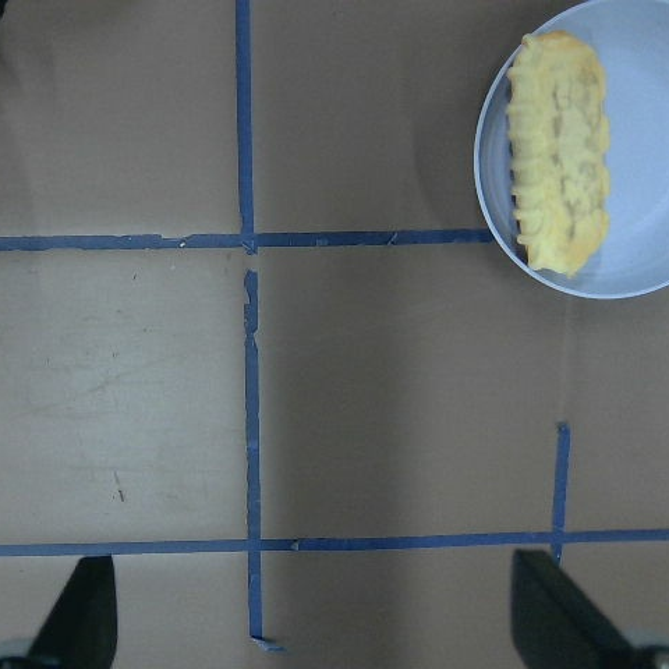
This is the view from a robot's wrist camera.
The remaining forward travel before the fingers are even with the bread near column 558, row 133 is 28 cm.
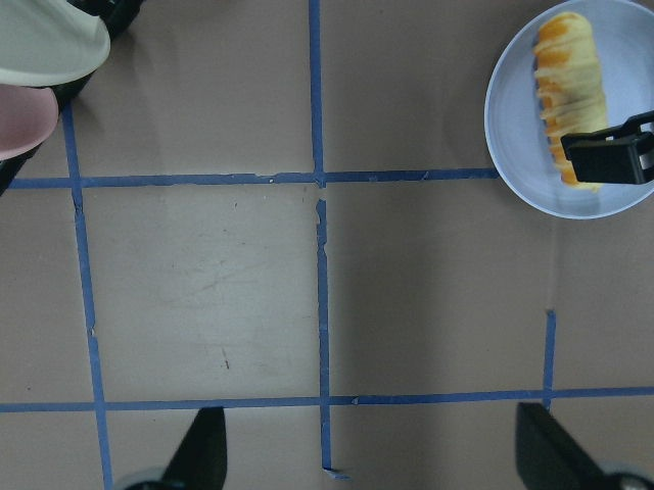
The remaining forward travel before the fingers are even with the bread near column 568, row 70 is 29 cm.
